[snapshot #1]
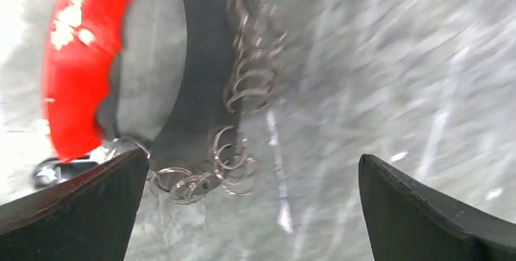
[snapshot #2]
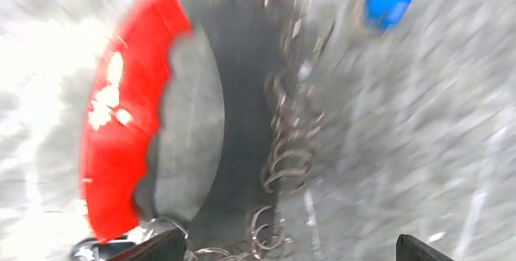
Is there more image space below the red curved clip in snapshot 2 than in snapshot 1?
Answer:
no
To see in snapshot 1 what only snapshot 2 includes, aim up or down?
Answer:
up
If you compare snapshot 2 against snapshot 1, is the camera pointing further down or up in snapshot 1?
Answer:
down
